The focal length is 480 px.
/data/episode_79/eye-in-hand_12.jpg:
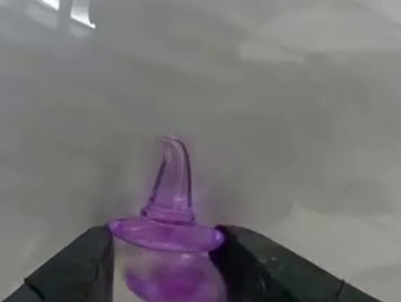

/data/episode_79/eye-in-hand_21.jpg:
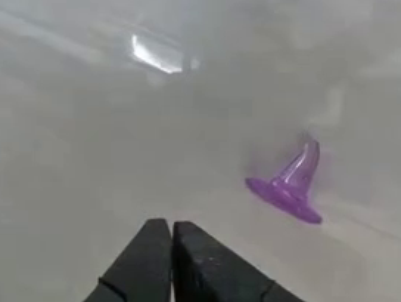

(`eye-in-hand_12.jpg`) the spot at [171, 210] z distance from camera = 9.8 cm
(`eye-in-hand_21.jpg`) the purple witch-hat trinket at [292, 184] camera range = 14.2 cm
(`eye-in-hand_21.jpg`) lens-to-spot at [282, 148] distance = 14.0 cm
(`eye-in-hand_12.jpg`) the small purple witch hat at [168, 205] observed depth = 9.7 cm
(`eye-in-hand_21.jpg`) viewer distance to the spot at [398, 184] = 14.1 cm
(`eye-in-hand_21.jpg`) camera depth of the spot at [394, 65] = 13.3 cm
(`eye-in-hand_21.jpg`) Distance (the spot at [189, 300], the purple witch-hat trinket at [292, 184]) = 6.3 cm
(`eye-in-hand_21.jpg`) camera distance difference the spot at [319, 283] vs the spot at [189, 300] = 6.1 cm
